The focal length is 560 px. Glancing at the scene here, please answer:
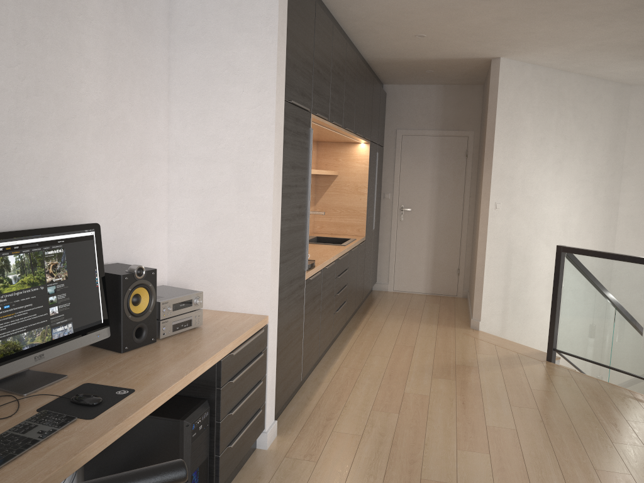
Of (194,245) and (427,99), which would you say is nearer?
(194,245)

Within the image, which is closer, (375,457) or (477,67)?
(375,457)

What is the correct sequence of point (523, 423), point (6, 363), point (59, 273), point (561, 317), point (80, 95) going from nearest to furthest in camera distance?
point (6, 363)
point (59, 273)
point (80, 95)
point (523, 423)
point (561, 317)

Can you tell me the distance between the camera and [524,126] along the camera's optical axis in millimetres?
5652

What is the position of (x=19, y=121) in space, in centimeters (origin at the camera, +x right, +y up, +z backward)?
(-107, 43, -197)

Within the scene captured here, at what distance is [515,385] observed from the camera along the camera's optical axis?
4.19 meters

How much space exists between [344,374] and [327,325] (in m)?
0.43

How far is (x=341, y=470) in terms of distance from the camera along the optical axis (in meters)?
2.87

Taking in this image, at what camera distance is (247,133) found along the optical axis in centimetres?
290

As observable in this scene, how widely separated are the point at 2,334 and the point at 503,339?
458 cm

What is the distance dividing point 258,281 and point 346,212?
132 inches

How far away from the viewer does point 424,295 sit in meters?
7.26

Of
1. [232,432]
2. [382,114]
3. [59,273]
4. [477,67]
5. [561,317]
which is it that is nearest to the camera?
[59,273]

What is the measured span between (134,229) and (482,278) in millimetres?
3871

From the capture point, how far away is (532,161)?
5791 millimetres

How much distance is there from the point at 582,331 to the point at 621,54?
255cm

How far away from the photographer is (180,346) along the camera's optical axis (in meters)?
2.41

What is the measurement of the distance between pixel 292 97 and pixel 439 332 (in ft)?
10.6

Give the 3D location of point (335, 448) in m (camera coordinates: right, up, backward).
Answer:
(0.08, -1.15, -3.11)

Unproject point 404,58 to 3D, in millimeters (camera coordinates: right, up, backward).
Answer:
(830, 1834, -5598)

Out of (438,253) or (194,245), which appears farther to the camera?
(438,253)

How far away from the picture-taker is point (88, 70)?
7.63 ft

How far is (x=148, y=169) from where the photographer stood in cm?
283
